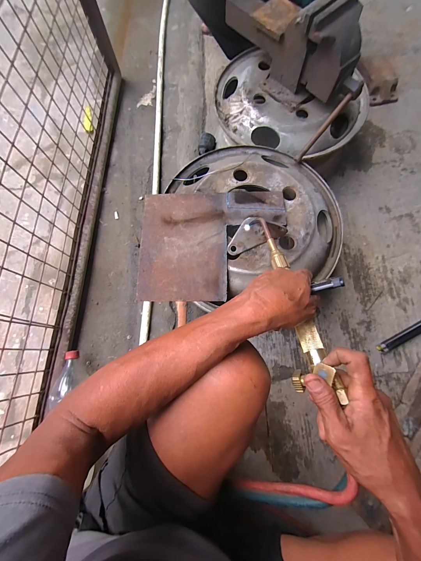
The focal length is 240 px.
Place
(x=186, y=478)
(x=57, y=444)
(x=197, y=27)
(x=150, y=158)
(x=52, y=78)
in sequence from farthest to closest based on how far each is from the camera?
(x=197, y=27), (x=150, y=158), (x=52, y=78), (x=186, y=478), (x=57, y=444)

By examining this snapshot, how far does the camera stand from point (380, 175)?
818mm

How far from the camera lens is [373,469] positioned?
0.225m

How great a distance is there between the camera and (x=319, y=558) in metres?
0.328

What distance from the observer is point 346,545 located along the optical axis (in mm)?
333

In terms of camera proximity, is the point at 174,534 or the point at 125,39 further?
the point at 125,39

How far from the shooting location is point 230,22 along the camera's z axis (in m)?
0.639

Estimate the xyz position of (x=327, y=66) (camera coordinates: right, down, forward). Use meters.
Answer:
(0.262, -0.479, 0.529)

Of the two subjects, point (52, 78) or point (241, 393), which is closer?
point (241, 393)

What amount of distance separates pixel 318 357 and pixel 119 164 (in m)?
0.887

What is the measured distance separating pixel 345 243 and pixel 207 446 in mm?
709

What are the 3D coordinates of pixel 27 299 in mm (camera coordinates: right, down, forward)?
(-551, 56, 711)

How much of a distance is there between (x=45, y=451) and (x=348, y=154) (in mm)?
1076

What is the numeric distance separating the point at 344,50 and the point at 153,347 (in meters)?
0.703

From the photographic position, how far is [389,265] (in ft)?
2.349

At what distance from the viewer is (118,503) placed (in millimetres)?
301

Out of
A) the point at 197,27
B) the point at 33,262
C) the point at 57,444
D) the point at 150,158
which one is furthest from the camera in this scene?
the point at 197,27

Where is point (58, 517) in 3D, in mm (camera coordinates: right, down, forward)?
(-109, 170, 169)

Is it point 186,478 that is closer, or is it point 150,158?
point 186,478

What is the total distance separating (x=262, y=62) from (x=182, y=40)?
603 mm

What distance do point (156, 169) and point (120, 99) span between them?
0.407 meters

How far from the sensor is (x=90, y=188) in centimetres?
77.1

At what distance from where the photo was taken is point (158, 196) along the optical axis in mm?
550
